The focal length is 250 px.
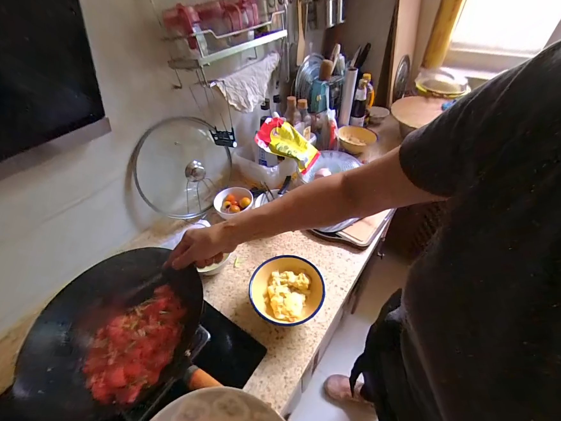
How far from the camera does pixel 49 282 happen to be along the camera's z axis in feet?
2.069

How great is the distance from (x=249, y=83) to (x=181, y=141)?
272mm

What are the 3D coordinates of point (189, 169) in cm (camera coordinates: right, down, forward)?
(-26.8, -12.2, 74.1)

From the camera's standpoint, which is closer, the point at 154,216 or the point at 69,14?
the point at 69,14

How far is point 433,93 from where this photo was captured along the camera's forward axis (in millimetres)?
1106

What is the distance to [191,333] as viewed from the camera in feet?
1.850

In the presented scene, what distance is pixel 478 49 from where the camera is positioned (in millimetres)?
1239

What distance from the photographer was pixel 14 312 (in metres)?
0.582

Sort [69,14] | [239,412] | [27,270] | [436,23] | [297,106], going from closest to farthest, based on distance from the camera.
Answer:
[239,412]
[69,14]
[27,270]
[297,106]
[436,23]

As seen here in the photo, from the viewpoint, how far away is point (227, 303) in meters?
0.642

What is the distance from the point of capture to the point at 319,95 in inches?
37.59

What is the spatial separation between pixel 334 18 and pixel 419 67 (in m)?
0.576

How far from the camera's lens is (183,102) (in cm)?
70.1

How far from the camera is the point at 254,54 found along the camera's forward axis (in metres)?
0.807

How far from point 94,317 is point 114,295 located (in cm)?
5.1

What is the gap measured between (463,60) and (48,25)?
1.601m

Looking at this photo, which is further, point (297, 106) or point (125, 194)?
point (297, 106)

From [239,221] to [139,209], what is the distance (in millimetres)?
452

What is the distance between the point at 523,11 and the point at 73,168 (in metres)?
1.863

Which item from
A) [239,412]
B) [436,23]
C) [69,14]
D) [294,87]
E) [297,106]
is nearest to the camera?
[239,412]

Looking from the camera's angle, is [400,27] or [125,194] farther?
[400,27]

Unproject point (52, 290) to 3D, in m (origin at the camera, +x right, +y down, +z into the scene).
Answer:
(-0.575, 0.203, 0.638)

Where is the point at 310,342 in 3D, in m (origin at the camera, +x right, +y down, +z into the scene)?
(0.067, 0.296, 0.565)
